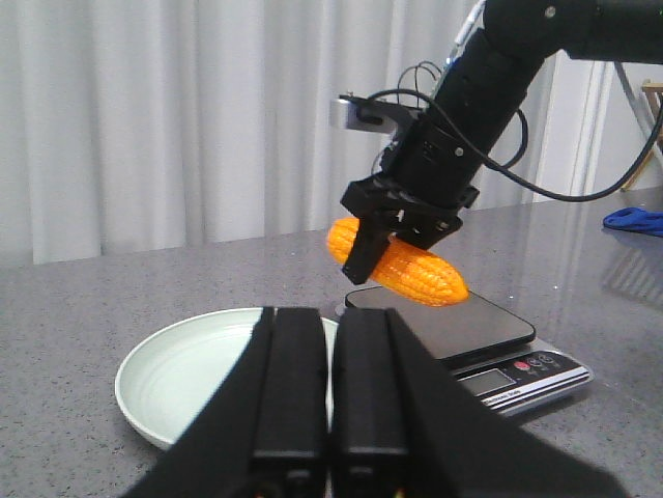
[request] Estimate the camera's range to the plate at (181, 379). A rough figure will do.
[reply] around 42 centimetres
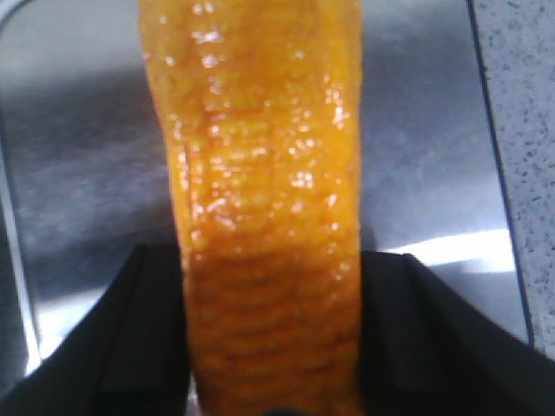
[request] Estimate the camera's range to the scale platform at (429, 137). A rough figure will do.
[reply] around 15 centimetres
